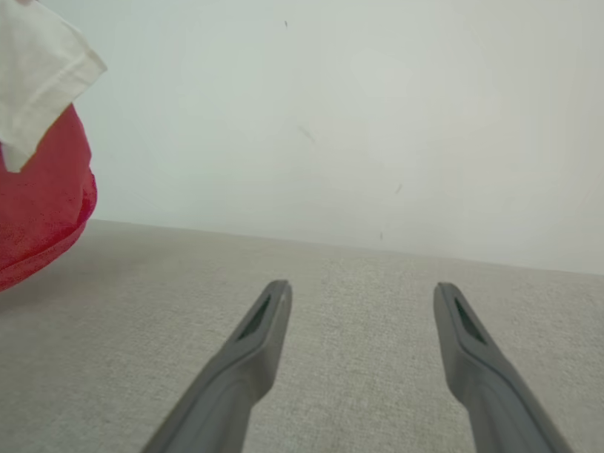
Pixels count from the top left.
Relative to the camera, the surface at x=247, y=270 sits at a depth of 0.344 m.
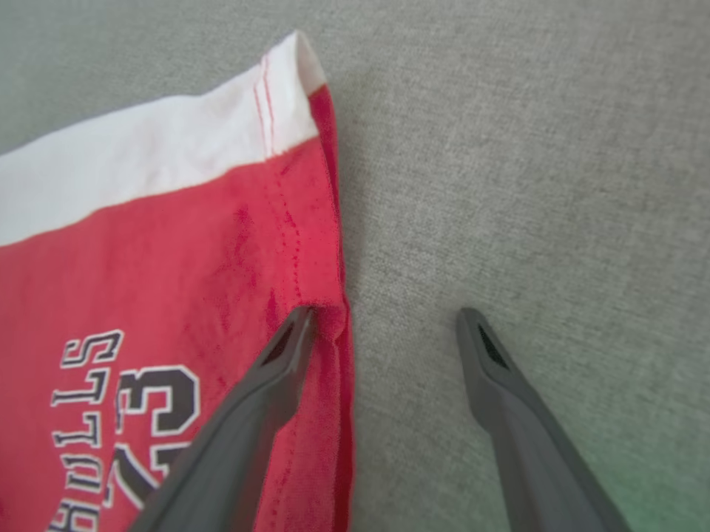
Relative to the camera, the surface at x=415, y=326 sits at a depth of 0.092 m.
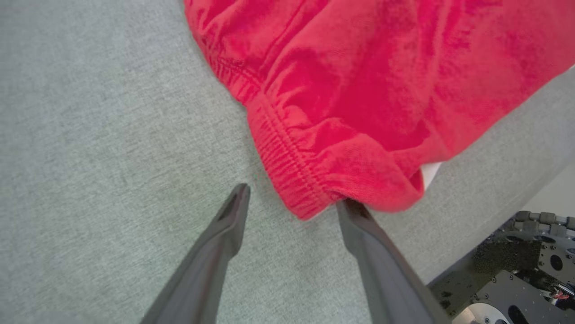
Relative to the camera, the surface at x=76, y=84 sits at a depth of 0.126 m.
